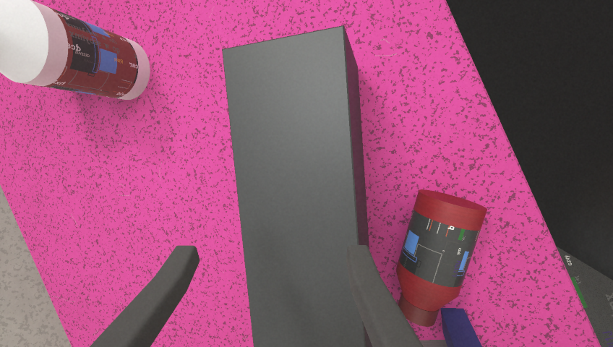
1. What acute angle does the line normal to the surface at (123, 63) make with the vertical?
approximately 90°
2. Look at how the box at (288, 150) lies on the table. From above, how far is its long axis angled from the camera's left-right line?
approximately 85°
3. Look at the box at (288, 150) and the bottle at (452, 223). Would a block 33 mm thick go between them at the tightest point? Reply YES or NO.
NO
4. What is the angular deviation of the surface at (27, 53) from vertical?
approximately 35°
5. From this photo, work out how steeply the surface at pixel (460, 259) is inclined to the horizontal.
approximately 31°
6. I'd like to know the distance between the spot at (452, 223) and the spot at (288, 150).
approximately 124 mm
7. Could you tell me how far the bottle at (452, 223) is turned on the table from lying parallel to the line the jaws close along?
approximately 77°
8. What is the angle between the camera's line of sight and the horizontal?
approximately 74°
